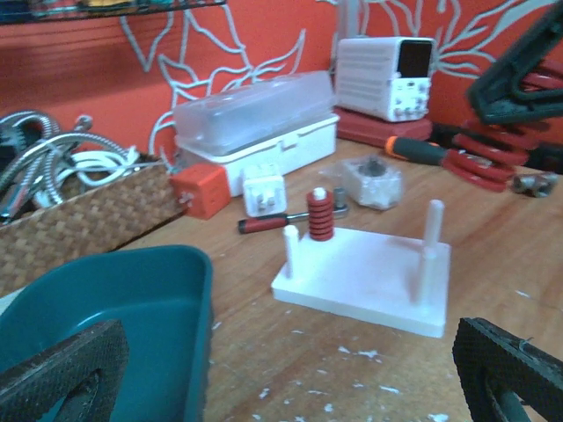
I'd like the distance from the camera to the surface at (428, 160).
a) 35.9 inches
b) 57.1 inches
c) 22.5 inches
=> c)
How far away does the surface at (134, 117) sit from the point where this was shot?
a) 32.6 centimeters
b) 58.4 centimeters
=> b)
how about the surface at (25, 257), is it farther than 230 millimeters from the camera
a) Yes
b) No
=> a)
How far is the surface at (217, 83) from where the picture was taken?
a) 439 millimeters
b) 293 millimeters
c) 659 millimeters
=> c)
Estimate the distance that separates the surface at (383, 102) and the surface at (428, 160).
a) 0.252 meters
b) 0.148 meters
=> b)
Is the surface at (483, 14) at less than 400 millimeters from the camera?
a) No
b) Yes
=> a)
